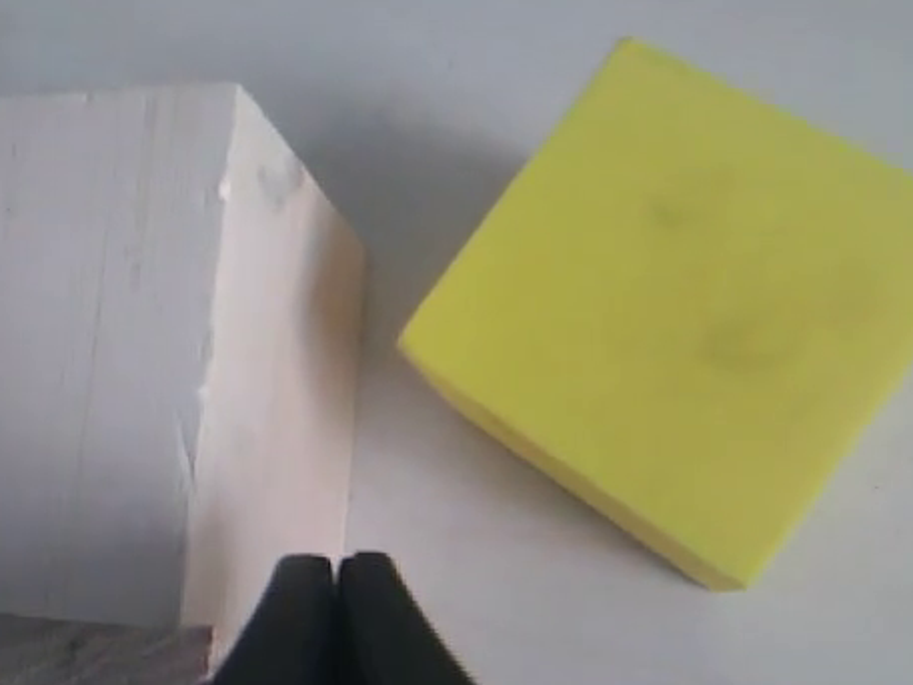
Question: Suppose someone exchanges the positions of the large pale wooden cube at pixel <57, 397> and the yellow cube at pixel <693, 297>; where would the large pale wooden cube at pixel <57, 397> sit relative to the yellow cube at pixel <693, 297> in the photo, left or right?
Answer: right

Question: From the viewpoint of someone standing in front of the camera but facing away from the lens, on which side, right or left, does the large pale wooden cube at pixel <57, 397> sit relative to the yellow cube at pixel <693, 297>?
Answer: left

